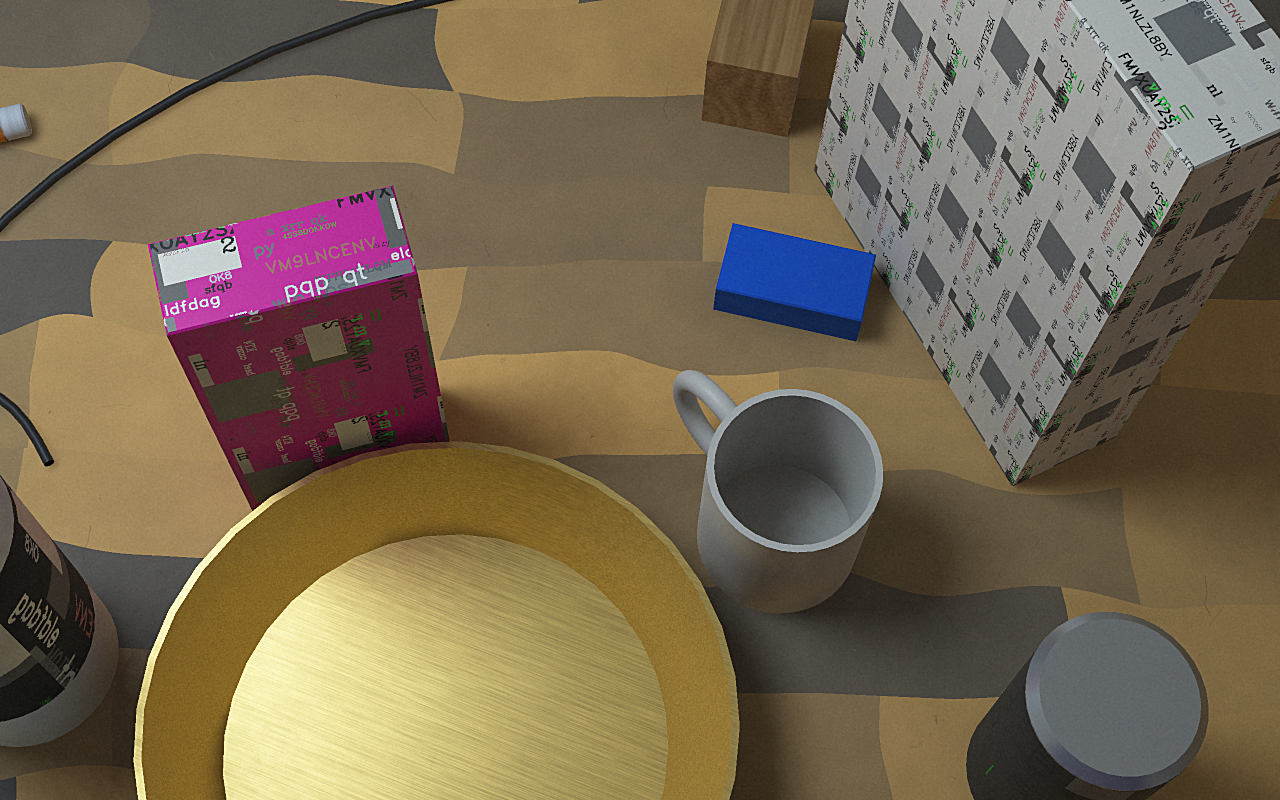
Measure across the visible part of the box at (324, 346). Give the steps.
Physical size ≈ 9.1 cm
Edges: (189, 379), (426, 322)
Size in pixels = √((426 − 189)² + (379 − 322)²) = 244 px
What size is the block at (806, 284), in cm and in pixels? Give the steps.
Physical size ≈ 6.8 cm
Edges: (722, 266), (866, 298)
Size in pixels = √((866 − 722)² + (298 − 266)²) = 148 px
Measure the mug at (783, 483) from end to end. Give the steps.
Physical size ≈ 7.5 cm
Edges: (701, 497), (882, 467)
Size in pixels = √((882 − 701)² + (497 − 467)²) = 183 px
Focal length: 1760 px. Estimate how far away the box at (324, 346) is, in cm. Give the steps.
Distance from the camera = focal length × physical size ÷ size in pixels = 1760 × 9.1 ÷ 244 = 65.6 cm
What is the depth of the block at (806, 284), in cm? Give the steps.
Distance from the camera = focal length × physical size ÷ size in pixels = 1760 × 6.8 ÷ 148 = 80.9 cm
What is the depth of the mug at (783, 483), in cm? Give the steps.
Distance from the camera = focal length × physical size ÷ size in pixels = 1760 × 7.5 ÷ 183 = 72.1 cm
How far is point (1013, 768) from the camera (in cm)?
66.9
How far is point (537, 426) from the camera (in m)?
0.805
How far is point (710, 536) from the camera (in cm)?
74.2
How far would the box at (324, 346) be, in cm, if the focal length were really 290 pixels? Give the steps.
Distance from the camera = focal length × physical size ÷ size in pixels = 290 × 9.1 ÷ 244 = 10.8 cm
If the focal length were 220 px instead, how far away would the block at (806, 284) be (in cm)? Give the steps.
Distance from the camera = focal length × physical size ÷ size in pixels = 220 × 6.8 ÷ 148 = 10.1 cm
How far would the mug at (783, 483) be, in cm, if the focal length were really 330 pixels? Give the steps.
Distance from the camera = focal length × physical size ÷ size in pixels = 330 × 7.5 ÷ 183 = 13.5 cm
